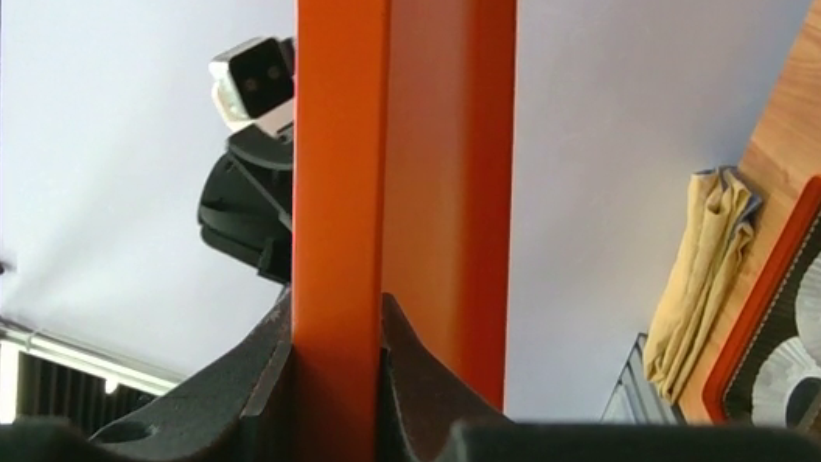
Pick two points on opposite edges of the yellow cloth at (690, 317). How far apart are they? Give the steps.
Physical span ≈ 25.2 cm
Endpoints: (667, 400), (732, 170)
Span in the image = √((732 - 667)² + (400 - 170)²) = 239 px
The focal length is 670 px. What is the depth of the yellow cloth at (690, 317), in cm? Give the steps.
Depth = focal length · physical span / span in the image = 670 · 25.2 / 239 = 70.6 cm
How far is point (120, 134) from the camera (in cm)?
90.1
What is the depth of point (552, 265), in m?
0.86
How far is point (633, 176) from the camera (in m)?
0.80
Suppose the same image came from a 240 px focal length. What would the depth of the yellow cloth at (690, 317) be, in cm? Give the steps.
Depth = focal length · physical span / span in the image = 240 · 25.2 / 239 = 25.3 cm
